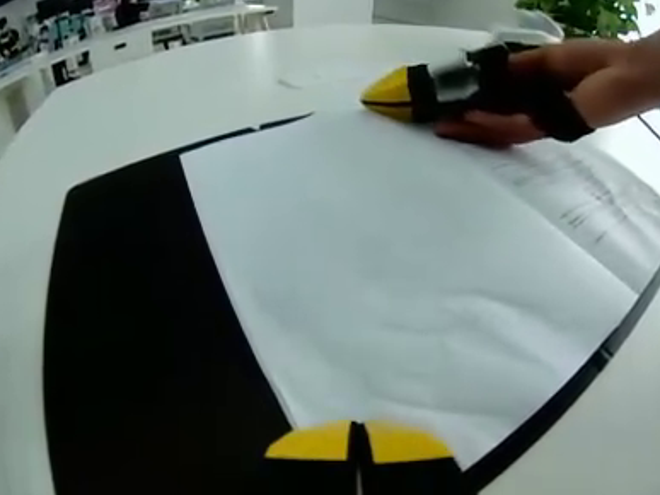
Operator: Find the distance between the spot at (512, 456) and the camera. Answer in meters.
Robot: 0.106 m.
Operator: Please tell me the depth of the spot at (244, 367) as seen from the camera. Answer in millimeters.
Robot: 139 mm.
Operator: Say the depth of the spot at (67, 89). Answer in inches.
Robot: 24.3 in.
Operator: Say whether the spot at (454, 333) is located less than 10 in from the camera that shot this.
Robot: Yes.
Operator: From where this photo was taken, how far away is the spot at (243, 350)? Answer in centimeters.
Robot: 14.6 cm.
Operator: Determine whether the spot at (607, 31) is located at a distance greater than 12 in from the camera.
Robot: Yes.
